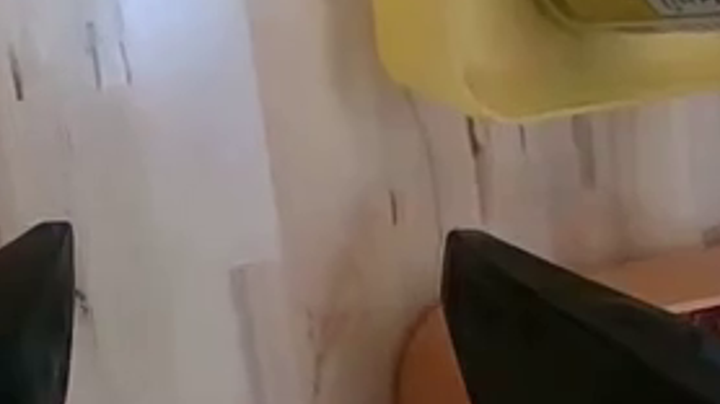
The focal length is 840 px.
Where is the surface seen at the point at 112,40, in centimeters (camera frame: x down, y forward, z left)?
(-5.4, 27.1, 8.3)

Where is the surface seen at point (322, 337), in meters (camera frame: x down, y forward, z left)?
(0.049, 0.319, 0.015)

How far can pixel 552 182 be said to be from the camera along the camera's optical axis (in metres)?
0.348

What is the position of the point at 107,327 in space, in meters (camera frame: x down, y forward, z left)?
(0.044, 0.285, 0.088)

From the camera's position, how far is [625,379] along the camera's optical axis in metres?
0.076

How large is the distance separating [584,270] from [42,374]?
0.974 ft

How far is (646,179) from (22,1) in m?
0.252

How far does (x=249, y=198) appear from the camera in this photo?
0.299 metres

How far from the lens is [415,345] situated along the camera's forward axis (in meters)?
0.324

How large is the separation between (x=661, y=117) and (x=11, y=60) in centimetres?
25.5

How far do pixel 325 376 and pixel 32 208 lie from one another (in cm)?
12.4

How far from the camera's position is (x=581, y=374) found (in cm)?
8.2

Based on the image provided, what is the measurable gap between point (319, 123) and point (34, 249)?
0.216 metres

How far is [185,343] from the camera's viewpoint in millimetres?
298

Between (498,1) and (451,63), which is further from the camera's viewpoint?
(498,1)

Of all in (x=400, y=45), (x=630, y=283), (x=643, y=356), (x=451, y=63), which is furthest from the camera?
(x=630, y=283)

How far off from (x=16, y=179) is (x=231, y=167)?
0.075 m

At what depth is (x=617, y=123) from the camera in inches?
14.02

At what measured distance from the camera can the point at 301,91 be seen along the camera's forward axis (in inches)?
11.86

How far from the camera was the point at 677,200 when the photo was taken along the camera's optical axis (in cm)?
37.2

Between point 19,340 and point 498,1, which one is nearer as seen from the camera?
point 19,340

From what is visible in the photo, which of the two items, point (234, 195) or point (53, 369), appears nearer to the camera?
point (53, 369)

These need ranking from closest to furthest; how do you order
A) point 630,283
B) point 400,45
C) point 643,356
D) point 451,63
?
point 643,356
point 451,63
point 400,45
point 630,283
